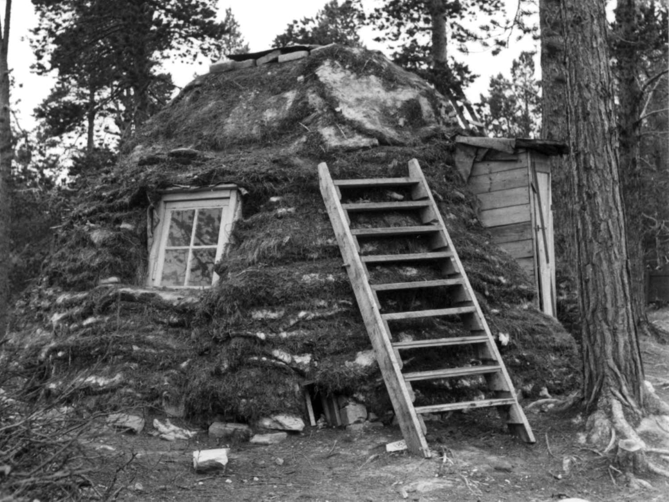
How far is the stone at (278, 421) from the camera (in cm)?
637.1
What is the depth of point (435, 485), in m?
5.14
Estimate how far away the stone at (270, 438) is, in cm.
624.6
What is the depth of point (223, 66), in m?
9.94
